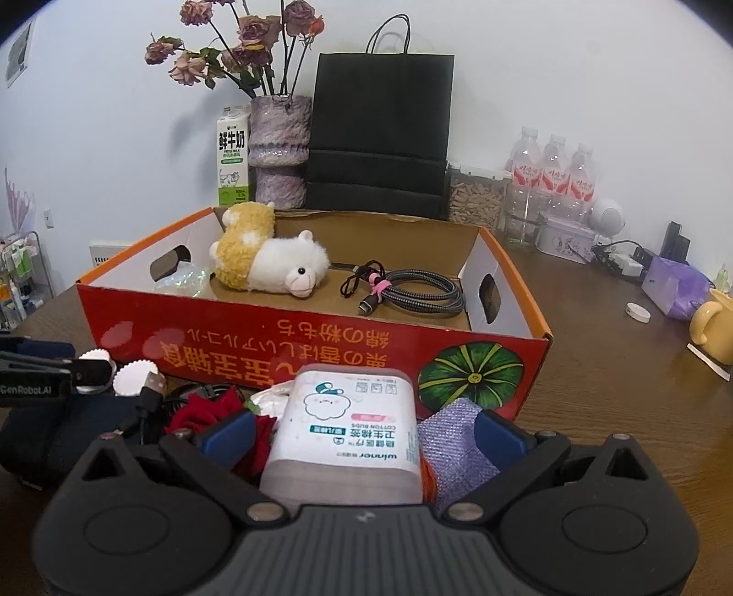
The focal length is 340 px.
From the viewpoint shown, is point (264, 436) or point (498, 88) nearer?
point (264, 436)

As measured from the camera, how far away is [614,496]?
0.165 ft

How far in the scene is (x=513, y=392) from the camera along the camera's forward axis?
18.4 cm

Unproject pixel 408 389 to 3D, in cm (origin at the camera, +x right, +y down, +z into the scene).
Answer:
(2.1, 2.9, 17.0)

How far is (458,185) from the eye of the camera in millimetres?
549

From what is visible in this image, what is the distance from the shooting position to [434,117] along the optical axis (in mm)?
489

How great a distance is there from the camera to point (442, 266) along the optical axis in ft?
1.26

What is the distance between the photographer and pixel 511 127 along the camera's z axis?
554 mm

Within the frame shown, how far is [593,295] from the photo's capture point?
1.327 ft

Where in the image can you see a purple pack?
(674,284)

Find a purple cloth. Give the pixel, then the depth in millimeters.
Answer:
[458, 440], 166 millimeters

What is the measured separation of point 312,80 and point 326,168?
24.0 centimetres

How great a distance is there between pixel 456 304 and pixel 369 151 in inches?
15.16

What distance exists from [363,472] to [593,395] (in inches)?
8.54

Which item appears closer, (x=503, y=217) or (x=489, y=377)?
(x=489, y=377)

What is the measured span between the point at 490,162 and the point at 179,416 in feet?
2.27

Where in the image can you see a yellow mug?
[715, 326]

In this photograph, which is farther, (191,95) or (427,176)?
(191,95)

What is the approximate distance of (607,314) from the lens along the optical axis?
35.9cm

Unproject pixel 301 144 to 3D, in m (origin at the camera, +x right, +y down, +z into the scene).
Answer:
(-0.130, -0.363, 0.583)
